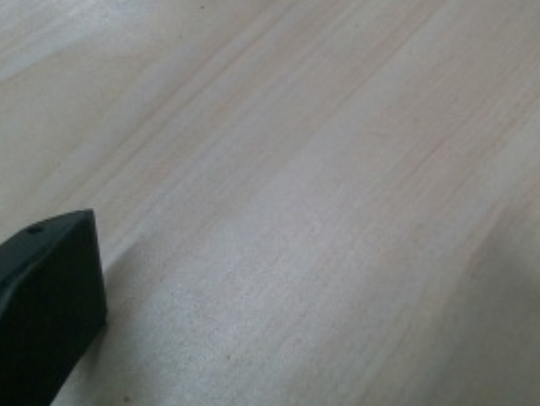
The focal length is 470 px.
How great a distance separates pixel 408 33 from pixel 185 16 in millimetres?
77

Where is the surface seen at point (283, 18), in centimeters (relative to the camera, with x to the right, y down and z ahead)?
(0.5, -6.4, 16.1)

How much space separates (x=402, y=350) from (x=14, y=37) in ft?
0.51

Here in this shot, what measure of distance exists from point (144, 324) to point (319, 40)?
0.343 ft

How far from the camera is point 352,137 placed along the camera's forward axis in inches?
5.37

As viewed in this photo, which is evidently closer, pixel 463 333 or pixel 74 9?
pixel 463 333

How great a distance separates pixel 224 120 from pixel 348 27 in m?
0.06

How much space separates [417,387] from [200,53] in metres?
0.12

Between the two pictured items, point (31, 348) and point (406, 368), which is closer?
point (31, 348)

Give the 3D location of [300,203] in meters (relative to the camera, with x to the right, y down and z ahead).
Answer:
(0.008, 0.000, 0.128)

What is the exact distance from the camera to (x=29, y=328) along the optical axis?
70 mm

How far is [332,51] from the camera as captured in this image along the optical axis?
0.15 m

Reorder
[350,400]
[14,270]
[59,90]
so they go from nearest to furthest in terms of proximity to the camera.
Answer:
1. [14,270]
2. [350,400]
3. [59,90]

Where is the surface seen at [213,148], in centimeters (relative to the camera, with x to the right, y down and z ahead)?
(-1.6, -1.6, 13.5)

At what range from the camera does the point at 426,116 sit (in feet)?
0.46

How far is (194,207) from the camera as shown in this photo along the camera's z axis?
12.8 cm

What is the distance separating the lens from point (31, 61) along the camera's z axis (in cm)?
15.3

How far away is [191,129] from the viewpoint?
139mm

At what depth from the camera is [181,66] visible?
5.90 inches

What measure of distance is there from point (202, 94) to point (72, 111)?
0.129 ft

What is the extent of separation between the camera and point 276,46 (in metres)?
0.15

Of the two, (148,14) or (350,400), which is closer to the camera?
(350,400)

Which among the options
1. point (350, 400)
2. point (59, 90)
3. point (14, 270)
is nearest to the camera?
point (14, 270)
